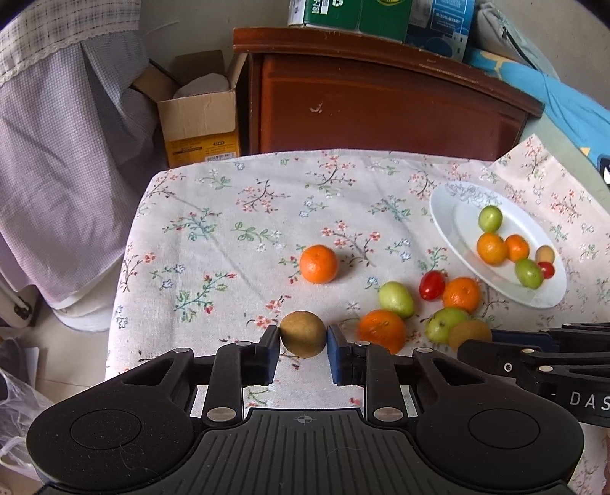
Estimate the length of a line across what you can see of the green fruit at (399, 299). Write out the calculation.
Physical size ~ 3.0 cm
Edges: (379, 290), (415, 307)
Apparent size = sqrt((415 - 379)**2 + (307 - 290)**2) = 40 px
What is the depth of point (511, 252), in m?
0.249
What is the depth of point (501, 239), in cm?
23.7
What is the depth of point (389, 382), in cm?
7.6
